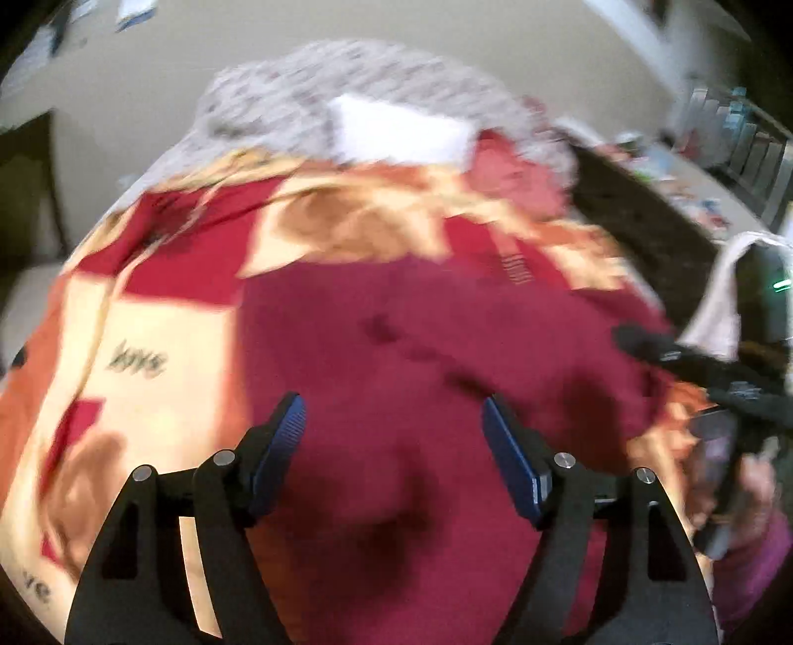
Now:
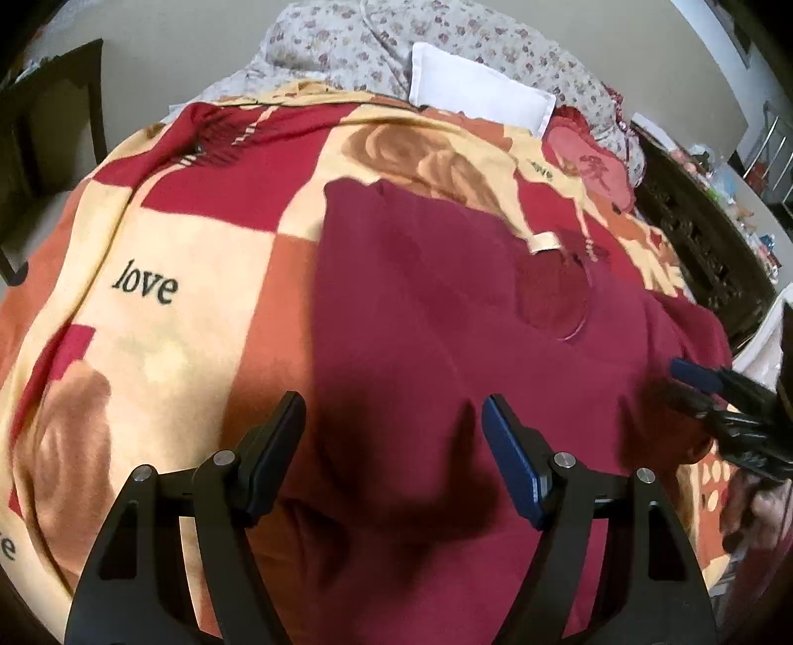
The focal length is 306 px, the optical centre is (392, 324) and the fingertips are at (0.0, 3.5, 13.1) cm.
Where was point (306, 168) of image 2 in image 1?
[249, 247]
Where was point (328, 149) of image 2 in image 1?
[264, 226]
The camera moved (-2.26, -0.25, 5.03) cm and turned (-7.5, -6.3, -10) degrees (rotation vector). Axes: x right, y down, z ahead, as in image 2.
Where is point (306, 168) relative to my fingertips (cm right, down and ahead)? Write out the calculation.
Same point in image 1: (249, 247)
Lens distortion: too large to triangulate
Estimated depth ≈ 23.7 cm
Right of the camera ≈ -7.6 cm
Down from the camera ≈ -13.7 cm
Offset = (right, down, depth) - fingertips = (-7.6, -13.7, 23.7) - (0.0, 3.5, 13.1) = (-7.6, -17.2, 10.6) cm
Between the fingers? no
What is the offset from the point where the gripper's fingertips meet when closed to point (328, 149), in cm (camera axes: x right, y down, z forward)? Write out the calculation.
Same point in image 1: (264, 226)
Lens distortion: too large to triangulate
Estimated depth ≈ 25.4 cm
Right of the camera ≈ -6.2 cm
Down from the camera ≈ -16.8 cm
Offset = (right, down, depth) - fingertips = (-6.2, -16.8, 25.4) - (0.0, 3.5, 13.1) = (-6.2, -20.3, 12.3) cm
Between the fingers? no
